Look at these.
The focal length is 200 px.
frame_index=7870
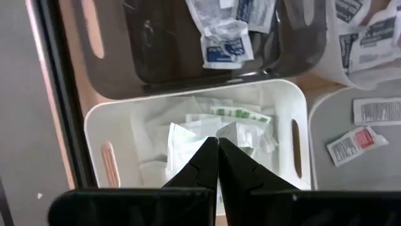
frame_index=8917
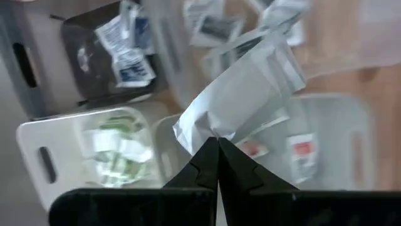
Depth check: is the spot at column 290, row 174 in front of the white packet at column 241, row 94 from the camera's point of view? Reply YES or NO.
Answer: NO
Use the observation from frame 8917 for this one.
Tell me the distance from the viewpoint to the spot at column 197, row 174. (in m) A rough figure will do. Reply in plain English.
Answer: The spot at column 197, row 174 sits about 0.07 m away.
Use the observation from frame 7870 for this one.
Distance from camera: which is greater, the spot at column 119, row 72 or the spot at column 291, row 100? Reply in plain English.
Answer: The spot at column 119, row 72, it's more distant.
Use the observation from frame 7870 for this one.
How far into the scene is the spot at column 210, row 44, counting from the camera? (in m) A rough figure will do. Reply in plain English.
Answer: The camera is 0.23 m from the spot at column 210, row 44.
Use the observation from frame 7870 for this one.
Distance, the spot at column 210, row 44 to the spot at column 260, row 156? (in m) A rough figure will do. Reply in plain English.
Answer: Close to 0.14 m.
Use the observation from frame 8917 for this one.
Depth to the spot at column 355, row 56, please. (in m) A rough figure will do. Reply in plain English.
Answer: Roughly 0.23 m from the viewpoint.
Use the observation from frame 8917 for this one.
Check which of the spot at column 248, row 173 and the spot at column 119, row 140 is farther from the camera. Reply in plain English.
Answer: That would be the spot at column 119, row 140.
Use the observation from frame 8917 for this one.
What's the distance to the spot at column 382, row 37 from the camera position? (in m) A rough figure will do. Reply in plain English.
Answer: The camera is 0.22 m from the spot at column 382, row 37.
